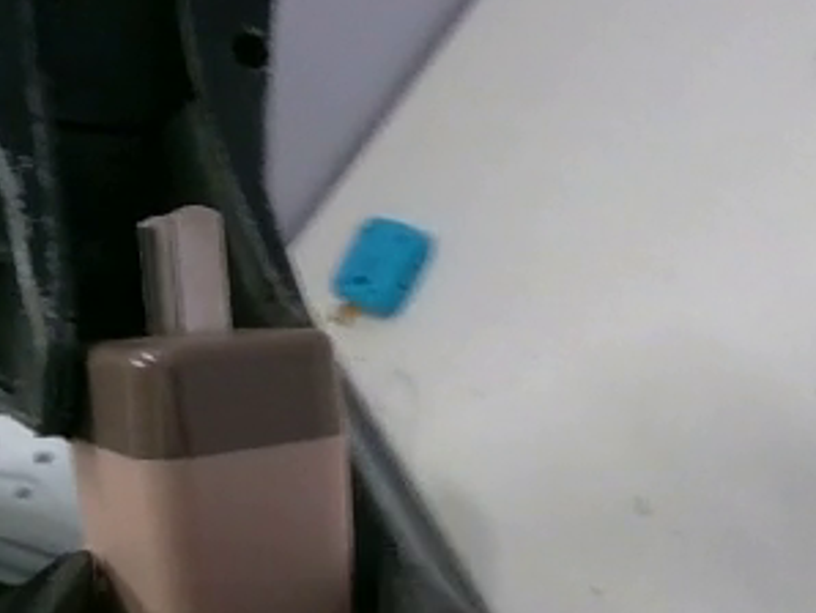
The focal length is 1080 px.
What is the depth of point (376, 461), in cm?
61.1
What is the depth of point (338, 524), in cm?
13.1
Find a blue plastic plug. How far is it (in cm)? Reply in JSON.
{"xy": [376, 277], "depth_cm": 65.4}
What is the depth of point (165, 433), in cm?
12.2
